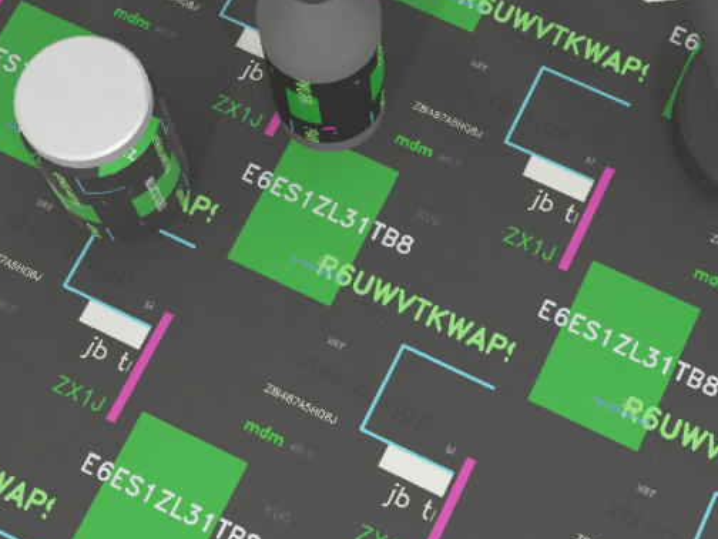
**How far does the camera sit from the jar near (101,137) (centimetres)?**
79.2

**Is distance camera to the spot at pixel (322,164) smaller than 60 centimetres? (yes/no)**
no

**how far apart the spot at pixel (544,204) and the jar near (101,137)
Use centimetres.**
27.6

